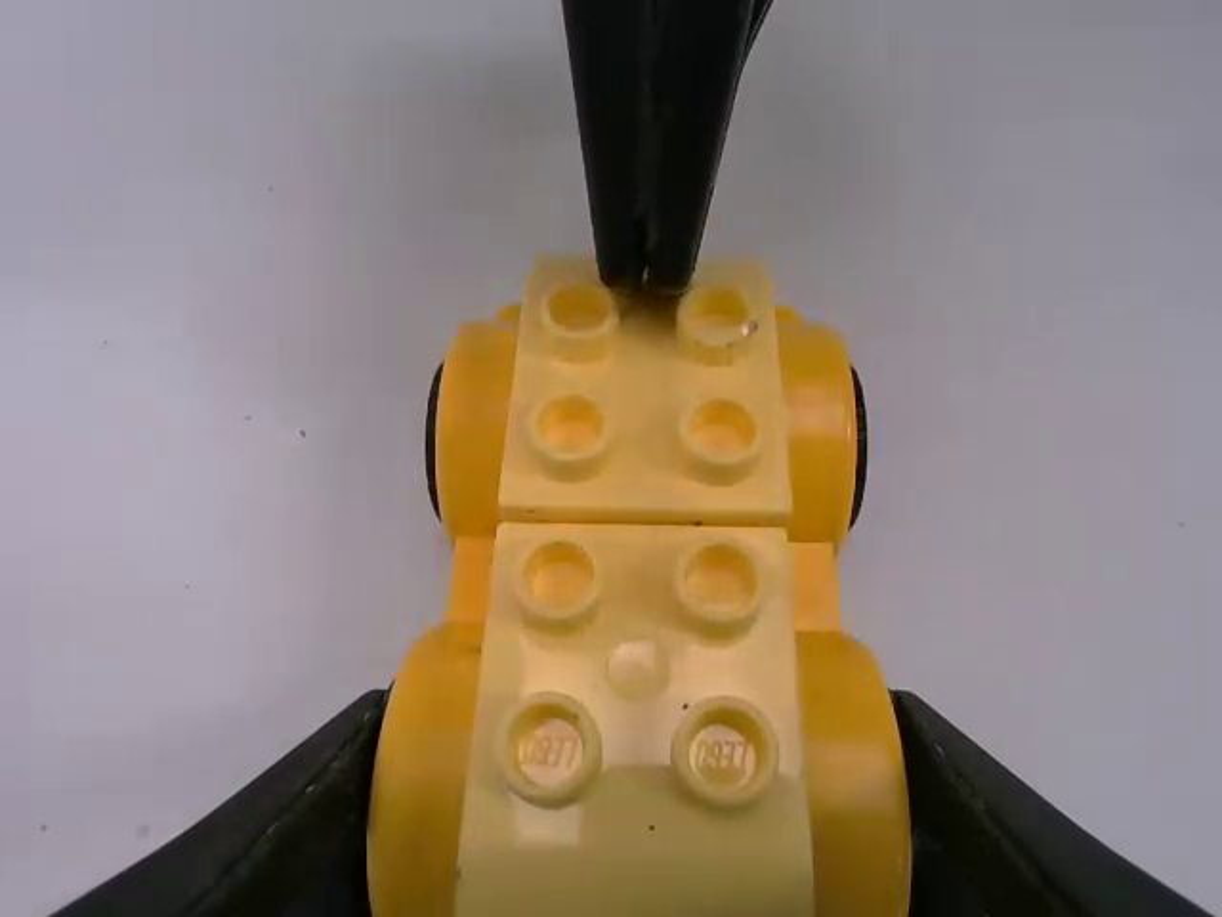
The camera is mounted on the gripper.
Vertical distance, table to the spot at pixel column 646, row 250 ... 5.1 centimetres
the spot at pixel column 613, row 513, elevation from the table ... 3.8 centimetres
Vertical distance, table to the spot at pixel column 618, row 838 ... 3.7 centimetres
